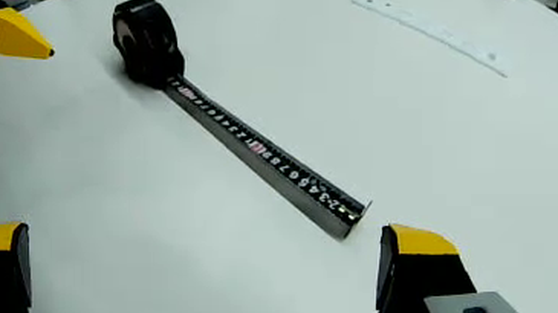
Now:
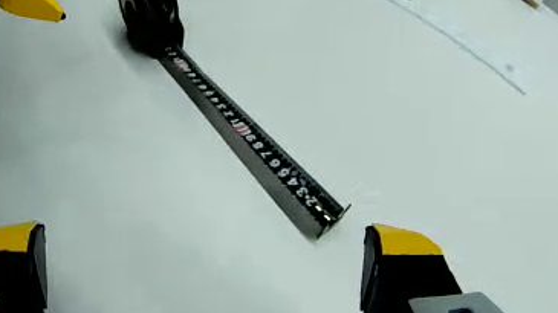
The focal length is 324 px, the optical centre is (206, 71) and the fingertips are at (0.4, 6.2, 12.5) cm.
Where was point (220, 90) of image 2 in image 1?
[230, 114]
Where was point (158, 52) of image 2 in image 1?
[160, 83]
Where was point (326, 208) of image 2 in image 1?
[349, 209]
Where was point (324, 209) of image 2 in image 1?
[348, 210]
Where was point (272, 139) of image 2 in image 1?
[288, 154]
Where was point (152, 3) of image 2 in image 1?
[152, 36]
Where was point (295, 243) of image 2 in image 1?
[320, 245]
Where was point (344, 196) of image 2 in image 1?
[363, 195]
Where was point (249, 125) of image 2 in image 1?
[264, 143]
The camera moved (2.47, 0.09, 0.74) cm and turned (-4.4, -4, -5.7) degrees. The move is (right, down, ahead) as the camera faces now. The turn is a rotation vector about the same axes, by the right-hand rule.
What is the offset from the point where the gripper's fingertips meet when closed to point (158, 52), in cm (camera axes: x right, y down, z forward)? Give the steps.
Same point in image 1: (160, 83)
Lens distortion: small
Corrected for the turn = (160, 83) rotated by (4.4, 4, 5.7) degrees = (183, 55)
Parallax in x = 183 - 158 = 25 px
Pixels from centre = 183 - 206 = -23 px
Depth = (focal length · move right - pixels from centre · move ahead) / parallax = (324 · 2.47 - (-23) · 0.74) / 25 = (800.28 - (-17.02)) / 25 = 817.3 / 25 = 32.7 cm
Right of the camera = (x - centre x) · depth / focal length = (158 - 206) · 32.7 / 324 = -4.8 cm
Down from the camera = (y - centre y) · depth / focal length = (52 - 71) · 32.7 / 324 = -1.9 cm
From the fingertips = (right, down, depth) - fingertips = (-4.8, -1.9, 32.7) - (0.4, 6.2, 12.5) = (-5.2, -8.1, 20.2) cm
Between the fingers? no
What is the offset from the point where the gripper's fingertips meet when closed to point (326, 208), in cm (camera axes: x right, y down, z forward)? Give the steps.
Same point in image 1: (349, 209)
Lens distortion: too large to triangulate
Estimated depth ≈ 18.8 cm
Right of the camera ≈ 7.8 cm
Down from the camera ≈ 9.0 cm
From the fingertips = (right, down, depth) - fingertips = (7.8, 9.0, 18.8) - (0.4, 6.2, 12.5) = (7.4, 2.8, 6.3) cm
Between the fingers? no
